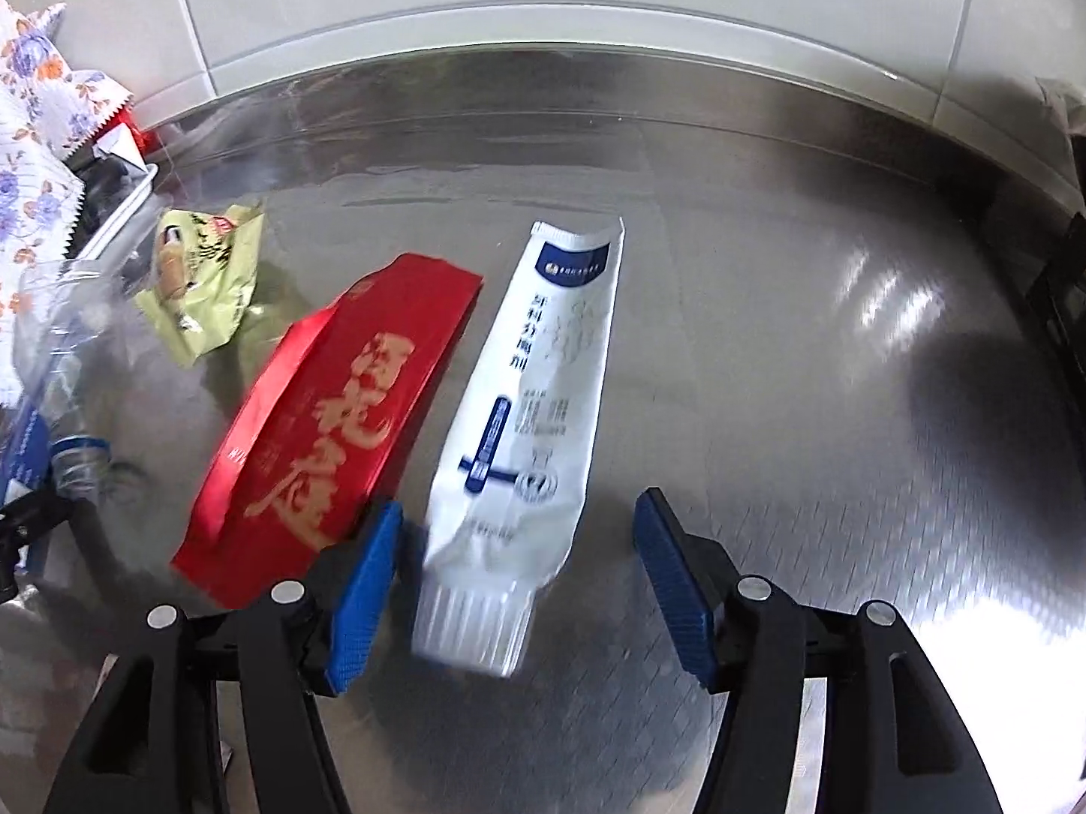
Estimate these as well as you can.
To tow the yellow-green snack wrapper toward the nearer side edge of the picture, do you pull it right?
Answer:
No
Which way, rightward or leftward in the camera's view, must the white tube be slid to knock into the yellow-green snack wrapper?
Answer:
Leftward
Moving sideways, through which edge could the red packet located at 333,415 leave the frame after the shorter trip: right or left?
Answer:
Left
After turning this image a quarter turn counterclockwise, is the white tube above or below the red packet located at 333,415?
Answer:
Above
When handing tools across in bottom-to-top image order, which of the red packet located at 333,415 or the yellow-green snack wrapper passes over first?
Answer:
The red packet
